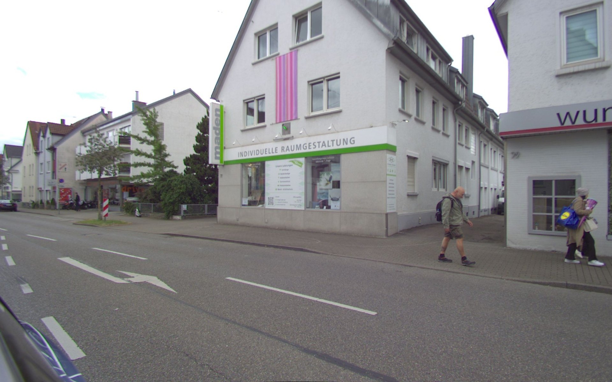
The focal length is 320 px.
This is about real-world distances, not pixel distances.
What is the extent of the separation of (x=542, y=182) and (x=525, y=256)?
255cm

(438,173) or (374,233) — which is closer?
(374,233)

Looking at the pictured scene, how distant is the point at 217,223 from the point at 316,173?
19.6 feet

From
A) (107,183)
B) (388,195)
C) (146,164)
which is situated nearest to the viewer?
(388,195)

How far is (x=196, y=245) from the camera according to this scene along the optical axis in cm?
1041

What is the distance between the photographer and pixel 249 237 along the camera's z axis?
1192 cm

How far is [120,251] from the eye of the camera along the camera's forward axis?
30.0ft

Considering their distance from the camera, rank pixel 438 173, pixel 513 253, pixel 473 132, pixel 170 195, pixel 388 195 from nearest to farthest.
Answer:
pixel 513 253
pixel 388 195
pixel 438 173
pixel 170 195
pixel 473 132

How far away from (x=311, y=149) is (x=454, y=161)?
949 cm

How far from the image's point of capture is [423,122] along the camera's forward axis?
14.0 m

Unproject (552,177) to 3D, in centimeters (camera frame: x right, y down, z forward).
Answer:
(641, -31, 811)

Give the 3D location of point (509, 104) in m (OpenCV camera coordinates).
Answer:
(5.78, -2.31, 8.81)

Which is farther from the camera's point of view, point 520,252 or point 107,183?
point 107,183

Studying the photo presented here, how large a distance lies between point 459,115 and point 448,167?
3.73 meters

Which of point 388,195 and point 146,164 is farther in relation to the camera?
point 146,164

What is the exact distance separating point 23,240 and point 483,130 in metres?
27.0

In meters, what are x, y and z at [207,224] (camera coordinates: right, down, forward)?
(-5.01, 1.81, 16.92)

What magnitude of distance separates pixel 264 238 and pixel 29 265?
251 inches

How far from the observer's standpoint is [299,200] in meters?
13.5

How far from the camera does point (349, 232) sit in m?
11.9

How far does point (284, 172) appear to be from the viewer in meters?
14.0

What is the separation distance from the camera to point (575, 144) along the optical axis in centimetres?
786

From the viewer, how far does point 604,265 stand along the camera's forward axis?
665 cm
